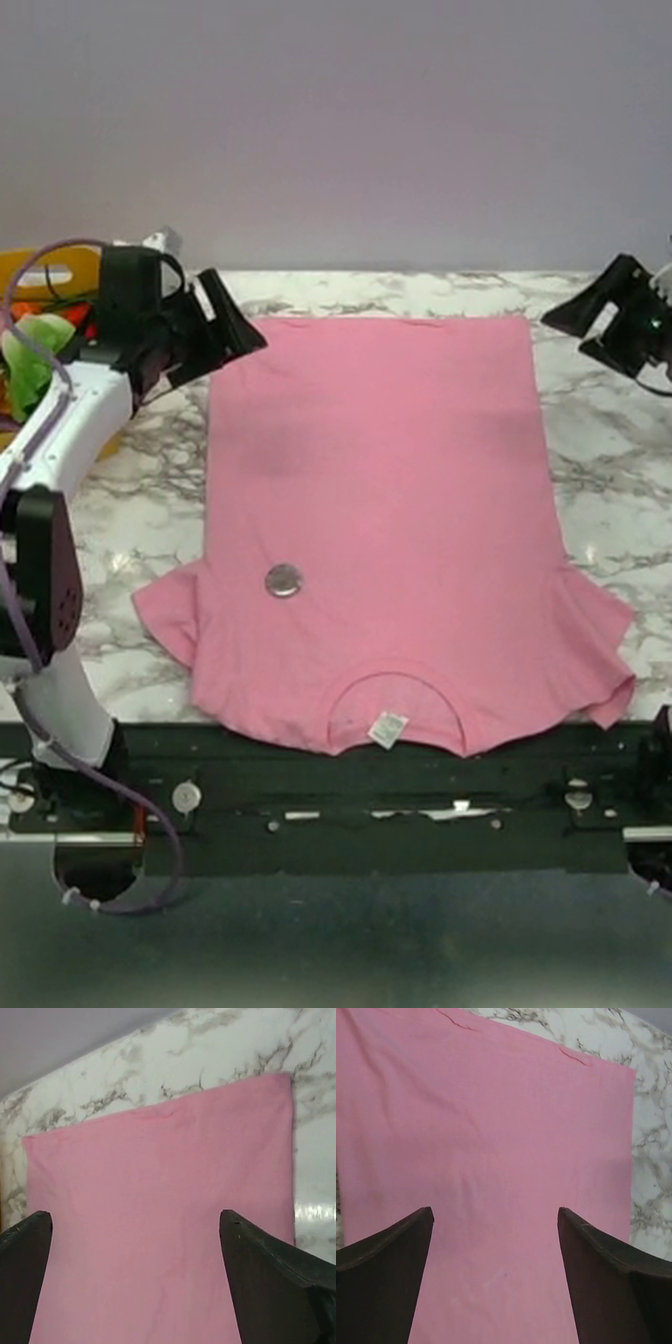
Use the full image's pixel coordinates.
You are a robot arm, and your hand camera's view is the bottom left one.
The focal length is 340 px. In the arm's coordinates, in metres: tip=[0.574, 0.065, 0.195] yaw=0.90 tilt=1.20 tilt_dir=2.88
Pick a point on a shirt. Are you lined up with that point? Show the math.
Shirt: pixel (155, 1224)
Spot straight below the gripper: (299, 1220)
Offset right in the picture ≈ -0.160 m
Offset up in the picture ≈ -0.002 m
Picture right, in the arm's axes = (cos(yaw), sin(yaw)) = (cos(0.90), sin(0.90)) = (0.622, 0.783)
Picture up, in the arm's axes = (-sin(yaw), cos(yaw)) = (-0.783, 0.622)
Move = offset right * picture right + offset up * picture up = -0.160 * (0.622, 0.783) + (-0.002) * (-0.783, 0.622) = (-0.098, -0.127) m
Goal = tip + move = (0.574, 0.065) + (-0.098, -0.127) = (0.476, -0.062) m
Length of the move = sqrt((-0.098)^2 + (-0.127)^2) = 0.160 m
Lined up (within 0.02 m)? 0.160 >= 0.02, so no
